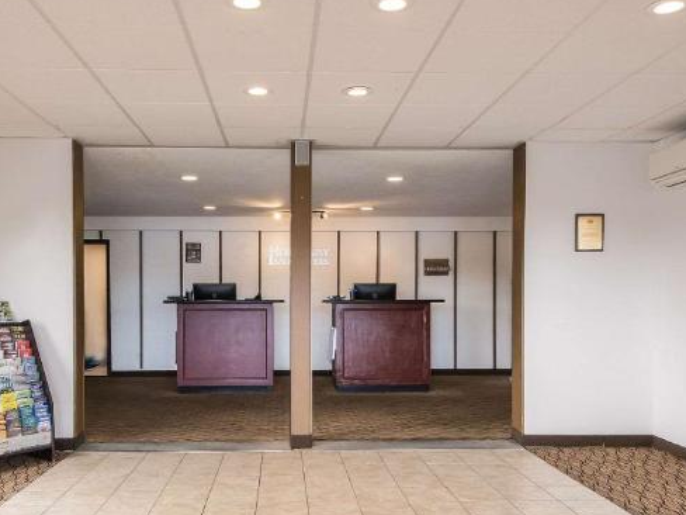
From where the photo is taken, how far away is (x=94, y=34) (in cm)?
422

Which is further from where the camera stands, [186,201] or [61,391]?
[186,201]

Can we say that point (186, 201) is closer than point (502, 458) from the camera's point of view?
No

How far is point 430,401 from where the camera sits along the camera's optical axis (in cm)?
975

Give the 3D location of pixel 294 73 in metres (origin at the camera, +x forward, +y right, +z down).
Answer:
(4.95, -0.32, -1.20)

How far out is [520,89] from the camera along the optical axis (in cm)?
529

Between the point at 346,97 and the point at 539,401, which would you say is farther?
the point at 539,401

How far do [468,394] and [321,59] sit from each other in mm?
6914

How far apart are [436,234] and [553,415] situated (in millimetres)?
6532

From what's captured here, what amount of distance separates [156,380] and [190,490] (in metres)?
7.37

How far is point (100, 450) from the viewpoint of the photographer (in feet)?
21.3

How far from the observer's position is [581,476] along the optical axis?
18.5 ft

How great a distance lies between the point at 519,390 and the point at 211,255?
722 cm

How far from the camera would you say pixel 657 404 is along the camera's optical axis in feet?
22.3

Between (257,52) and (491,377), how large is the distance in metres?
9.32

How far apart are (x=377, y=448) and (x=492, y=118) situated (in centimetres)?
310

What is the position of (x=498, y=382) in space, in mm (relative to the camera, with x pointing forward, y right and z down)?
(12066, 2600, 2103)

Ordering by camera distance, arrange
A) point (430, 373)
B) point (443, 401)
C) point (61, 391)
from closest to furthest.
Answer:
point (61, 391) → point (443, 401) → point (430, 373)

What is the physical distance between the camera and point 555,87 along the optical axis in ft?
17.3

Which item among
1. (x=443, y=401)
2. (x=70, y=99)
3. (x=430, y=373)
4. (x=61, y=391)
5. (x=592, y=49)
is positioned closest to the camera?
(x=592, y=49)

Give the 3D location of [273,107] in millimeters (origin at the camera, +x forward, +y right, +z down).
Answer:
(5754, -541, -1141)

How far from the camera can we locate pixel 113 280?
1266 cm

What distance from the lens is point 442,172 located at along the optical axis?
28.8 feet
